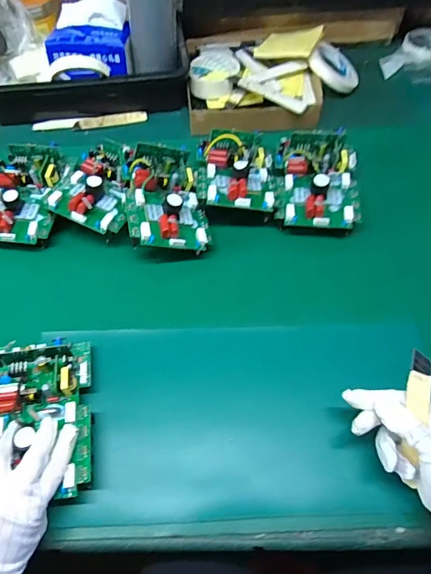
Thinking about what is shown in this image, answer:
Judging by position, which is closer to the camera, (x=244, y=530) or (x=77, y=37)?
(x=244, y=530)

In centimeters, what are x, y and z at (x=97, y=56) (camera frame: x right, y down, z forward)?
(-20.0, -38.0, 70.7)

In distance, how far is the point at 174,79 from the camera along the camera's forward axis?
732 millimetres

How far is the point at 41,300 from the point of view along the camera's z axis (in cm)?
62.2

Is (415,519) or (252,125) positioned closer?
(415,519)

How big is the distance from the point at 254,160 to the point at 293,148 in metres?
0.068

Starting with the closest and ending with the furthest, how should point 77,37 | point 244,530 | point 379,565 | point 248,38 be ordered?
point 244,530, point 379,565, point 77,37, point 248,38

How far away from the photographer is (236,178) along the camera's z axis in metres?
0.585

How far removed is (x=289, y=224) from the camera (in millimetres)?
594

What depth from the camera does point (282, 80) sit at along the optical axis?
2.493 ft

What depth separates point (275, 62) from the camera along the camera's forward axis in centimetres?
76.7

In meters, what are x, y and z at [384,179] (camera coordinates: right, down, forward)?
(0.262, -0.164, 0.698)

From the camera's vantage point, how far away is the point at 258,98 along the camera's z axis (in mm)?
744

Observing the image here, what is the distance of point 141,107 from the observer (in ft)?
2.488

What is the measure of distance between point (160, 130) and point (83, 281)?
31.0 centimetres

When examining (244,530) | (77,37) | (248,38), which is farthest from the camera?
(248,38)

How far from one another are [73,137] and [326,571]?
0.813 meters

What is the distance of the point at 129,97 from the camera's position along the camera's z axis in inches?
29.55

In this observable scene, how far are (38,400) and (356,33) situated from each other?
0.897 meters

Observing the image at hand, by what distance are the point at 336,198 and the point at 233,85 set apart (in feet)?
0.951

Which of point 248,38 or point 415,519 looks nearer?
point 415,519

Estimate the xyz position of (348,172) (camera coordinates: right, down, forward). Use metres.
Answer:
(0.189, -0.163, 0.639)

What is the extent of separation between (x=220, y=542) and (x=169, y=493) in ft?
0.229
